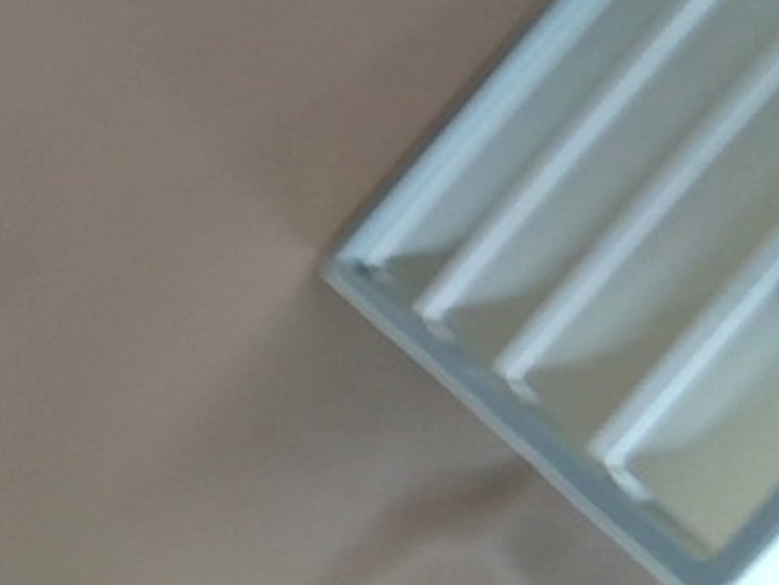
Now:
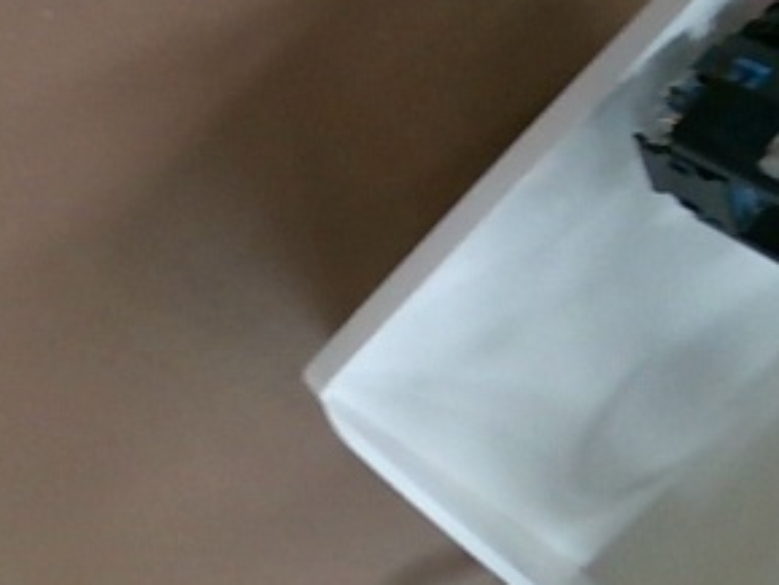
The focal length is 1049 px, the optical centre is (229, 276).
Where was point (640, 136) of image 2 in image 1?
moved
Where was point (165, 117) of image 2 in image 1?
out of view
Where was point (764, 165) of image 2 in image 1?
moved
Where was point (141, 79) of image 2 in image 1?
out of view
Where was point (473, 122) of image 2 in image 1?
[396, 17]
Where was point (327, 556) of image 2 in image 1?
[318, 483]
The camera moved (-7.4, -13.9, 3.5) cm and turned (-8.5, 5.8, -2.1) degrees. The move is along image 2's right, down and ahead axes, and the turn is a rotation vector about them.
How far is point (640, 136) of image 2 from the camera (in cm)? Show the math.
Match in image 1: it moved, so can't triangulate
Depth by eye: about 32.1 cm
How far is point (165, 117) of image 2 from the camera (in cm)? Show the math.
Match in image 1: out of view, so can't triangulate
Depth by eye: about 40.8 cm
